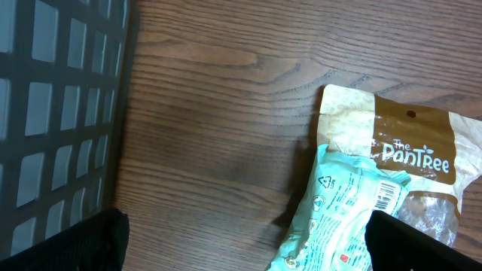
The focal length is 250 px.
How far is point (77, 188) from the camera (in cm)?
17.0
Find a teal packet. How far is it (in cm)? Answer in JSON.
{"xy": [350, 189], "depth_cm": 18.0}
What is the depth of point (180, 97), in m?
0.23
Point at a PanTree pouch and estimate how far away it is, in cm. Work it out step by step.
Position in the image: (419, 139)
Opposite edges: (317, 136), (467, 184)
Size in the image = √((467 - 317)² + (184 - 136)²) = 157 px
Actual size ≈ 12.8 cm
Distance = focal length × actual size / size in the image = 250 × 12.8 / 157 = 20.4 cm
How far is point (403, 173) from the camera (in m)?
0.19
